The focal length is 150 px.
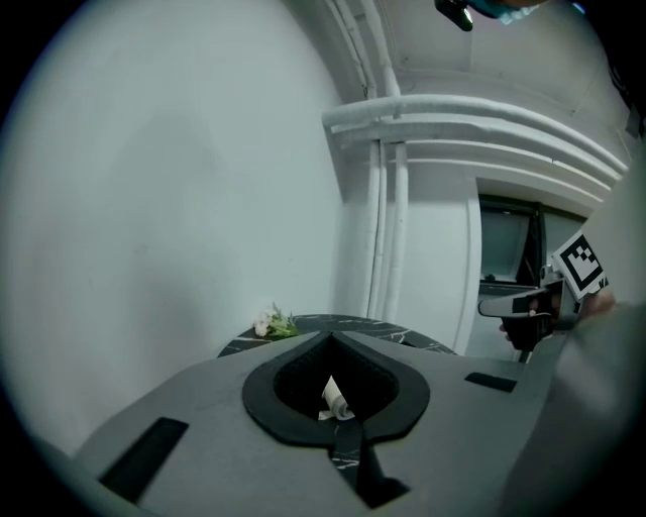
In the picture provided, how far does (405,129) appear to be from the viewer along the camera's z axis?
0.778m

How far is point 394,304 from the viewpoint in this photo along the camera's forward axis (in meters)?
0.897

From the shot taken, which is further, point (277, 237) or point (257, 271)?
point (277, 237)

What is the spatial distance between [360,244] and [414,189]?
608mm

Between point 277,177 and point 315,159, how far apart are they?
379 mm

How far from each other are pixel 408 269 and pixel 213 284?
43.74 inches

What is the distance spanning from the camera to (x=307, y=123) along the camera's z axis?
700 millimetres

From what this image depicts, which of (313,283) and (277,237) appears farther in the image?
(313,283)

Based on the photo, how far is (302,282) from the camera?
83.3 centimetres

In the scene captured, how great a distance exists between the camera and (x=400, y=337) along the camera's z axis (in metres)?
0.565

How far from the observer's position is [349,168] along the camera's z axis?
4.119 ft

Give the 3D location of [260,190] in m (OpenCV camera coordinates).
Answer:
(-0.245, -0.258, 0.525)

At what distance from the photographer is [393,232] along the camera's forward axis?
921 millimetres

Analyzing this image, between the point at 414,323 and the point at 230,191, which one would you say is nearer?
the point at 230,191

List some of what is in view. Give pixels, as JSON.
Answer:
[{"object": "dryer", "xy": [335, 396]}]

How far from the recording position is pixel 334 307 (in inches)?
48.51

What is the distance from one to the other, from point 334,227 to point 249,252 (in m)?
0.756

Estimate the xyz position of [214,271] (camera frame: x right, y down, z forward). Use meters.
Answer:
(-0.332, 0.038, 0.397)
